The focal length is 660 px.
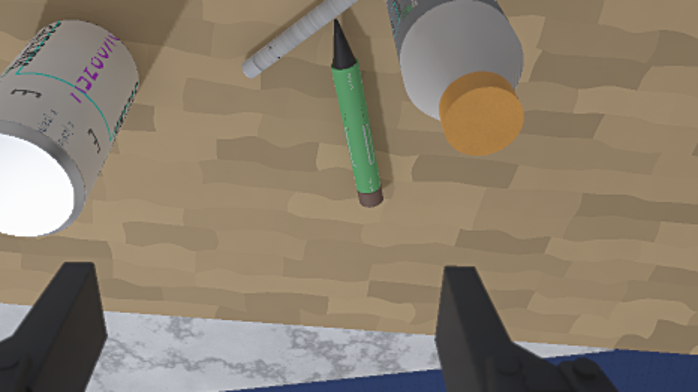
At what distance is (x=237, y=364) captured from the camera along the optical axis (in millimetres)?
559

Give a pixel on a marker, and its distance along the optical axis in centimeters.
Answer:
[355, 120], 39.9 centimeters

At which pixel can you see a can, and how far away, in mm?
(41, 130), 281 mm

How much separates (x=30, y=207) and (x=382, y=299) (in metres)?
0.289

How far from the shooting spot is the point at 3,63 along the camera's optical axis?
15.13 inches

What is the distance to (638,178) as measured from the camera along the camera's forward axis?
45.3 cm

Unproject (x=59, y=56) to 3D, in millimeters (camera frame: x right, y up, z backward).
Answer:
(-149, 72, -329)

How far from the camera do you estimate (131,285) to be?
498 millimetres

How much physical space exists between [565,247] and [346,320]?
176 mm

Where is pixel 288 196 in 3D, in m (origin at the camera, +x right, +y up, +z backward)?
(-0.042, -0.001, -0.452)

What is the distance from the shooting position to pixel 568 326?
1.773 ft

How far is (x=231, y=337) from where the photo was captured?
0.539 metres

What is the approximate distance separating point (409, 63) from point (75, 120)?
0.517ft

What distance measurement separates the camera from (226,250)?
0.480 m

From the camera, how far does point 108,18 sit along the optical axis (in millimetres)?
371

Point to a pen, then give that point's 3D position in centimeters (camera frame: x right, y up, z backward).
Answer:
(310,23), at (-2.2, 9.7, -36.7)

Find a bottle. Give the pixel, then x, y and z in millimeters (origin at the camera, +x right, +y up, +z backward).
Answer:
[456, 47], at (42, 59, -265)
